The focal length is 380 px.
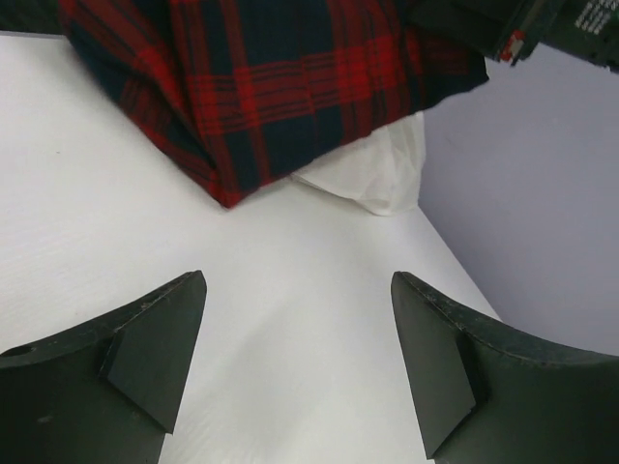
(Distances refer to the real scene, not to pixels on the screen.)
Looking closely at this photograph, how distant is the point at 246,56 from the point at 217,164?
75mm

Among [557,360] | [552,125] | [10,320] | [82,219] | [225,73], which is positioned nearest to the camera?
[557,360]

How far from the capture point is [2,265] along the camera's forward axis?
0.17 m

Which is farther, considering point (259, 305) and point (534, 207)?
point (534, 207)

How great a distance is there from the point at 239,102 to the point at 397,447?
0.916 feet

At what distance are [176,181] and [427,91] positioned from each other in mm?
222

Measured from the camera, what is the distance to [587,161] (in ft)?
1.54

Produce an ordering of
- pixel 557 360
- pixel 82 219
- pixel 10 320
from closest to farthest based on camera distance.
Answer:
pixel 557 360
pixel 10 320
pixel 82 219

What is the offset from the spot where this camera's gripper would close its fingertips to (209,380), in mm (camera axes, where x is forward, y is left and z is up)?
(65, 53, -65)

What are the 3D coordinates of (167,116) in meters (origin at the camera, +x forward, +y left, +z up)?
(0.268, 0.103, 0.086)

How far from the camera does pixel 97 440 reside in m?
0.08

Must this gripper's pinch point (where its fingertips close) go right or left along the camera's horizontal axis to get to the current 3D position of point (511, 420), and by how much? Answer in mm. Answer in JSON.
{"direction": "right", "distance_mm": 39}

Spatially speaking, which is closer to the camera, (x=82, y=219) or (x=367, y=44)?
(x=82, y=219)

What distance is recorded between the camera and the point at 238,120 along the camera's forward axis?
0.868ft

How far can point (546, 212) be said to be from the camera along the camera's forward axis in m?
0.51

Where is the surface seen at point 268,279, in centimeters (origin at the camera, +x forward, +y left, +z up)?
(28.2, 3.3, -3.2)

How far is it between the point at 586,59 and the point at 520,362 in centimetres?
30.2

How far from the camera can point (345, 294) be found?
0.33 meters

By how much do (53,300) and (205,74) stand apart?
0.533 feet

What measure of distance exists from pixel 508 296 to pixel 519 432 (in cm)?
58.4

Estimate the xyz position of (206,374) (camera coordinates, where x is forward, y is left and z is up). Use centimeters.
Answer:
(21.5, 6.0, -7.8)

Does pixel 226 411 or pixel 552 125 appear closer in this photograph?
pixel 226 411

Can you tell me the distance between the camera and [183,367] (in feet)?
0.41

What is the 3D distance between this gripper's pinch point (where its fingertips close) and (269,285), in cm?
13.4

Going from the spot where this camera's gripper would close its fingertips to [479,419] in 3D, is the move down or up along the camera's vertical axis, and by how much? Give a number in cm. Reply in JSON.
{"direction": "down", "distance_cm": 1.9}

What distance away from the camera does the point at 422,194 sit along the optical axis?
584 millimetres

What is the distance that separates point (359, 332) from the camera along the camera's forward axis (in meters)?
0.32
